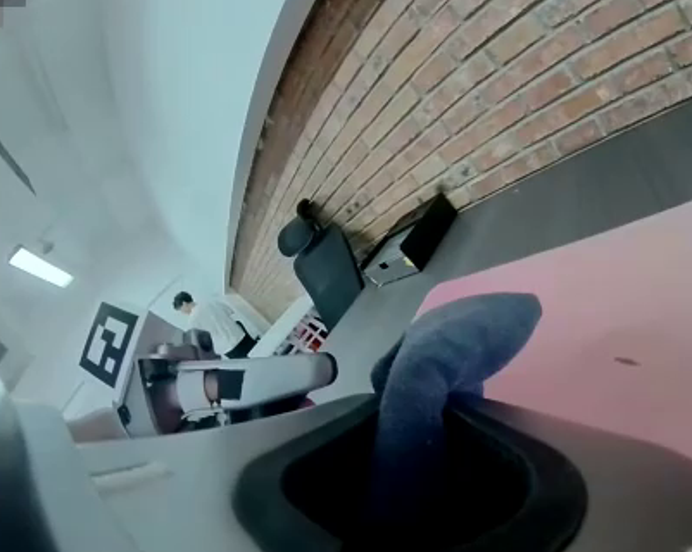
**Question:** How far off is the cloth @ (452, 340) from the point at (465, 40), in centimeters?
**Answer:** 60.8 centimeters

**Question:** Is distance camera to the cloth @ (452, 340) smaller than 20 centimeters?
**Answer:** yes

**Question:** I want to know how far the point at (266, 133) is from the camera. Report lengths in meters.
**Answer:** 1.017 meters

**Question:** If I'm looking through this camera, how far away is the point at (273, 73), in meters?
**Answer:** 0.664 meters

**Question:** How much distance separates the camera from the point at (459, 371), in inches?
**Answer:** 3.6 inches

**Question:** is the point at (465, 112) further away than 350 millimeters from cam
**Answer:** yes

